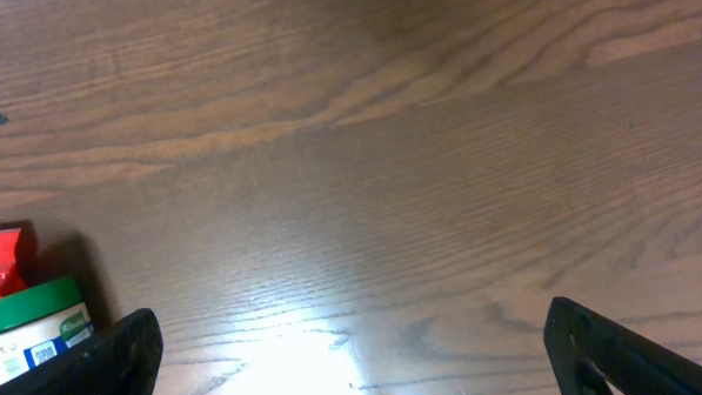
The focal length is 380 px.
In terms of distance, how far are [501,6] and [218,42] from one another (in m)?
0.243

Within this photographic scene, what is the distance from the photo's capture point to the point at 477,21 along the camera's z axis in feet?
1.065

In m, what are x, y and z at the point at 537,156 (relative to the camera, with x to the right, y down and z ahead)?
(0.161, -0.035, 0.330)

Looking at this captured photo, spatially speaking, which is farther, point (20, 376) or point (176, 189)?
point (176, 189)

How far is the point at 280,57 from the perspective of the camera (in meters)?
0.323

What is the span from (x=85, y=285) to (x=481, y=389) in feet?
1.190

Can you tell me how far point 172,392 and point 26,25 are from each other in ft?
1.127

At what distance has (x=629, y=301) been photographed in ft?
1.101

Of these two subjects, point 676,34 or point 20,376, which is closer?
point 20,376

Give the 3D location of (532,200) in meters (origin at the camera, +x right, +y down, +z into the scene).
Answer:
(0.157, 0.003, 0.331)

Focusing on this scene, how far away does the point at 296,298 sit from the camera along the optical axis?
1.092 ft

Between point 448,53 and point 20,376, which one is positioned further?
point 448,53

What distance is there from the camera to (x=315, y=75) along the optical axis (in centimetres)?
32.5

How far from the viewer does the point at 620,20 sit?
0.326 meters

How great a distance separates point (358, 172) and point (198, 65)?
0.540 ft

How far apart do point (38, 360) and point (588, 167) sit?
459mm

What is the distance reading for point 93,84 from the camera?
0.322 meters

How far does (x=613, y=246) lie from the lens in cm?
33.4

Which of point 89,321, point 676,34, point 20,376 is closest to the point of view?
point 20,376

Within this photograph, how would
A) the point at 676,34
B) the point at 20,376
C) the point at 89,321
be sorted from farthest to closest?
the point at 676,34
the point at 89,321
the point at 20,376

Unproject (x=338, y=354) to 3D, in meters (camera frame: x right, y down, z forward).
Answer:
(-0.011, 0.138, 0.335)

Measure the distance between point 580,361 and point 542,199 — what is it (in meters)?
0.276

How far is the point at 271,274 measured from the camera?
0.331 m
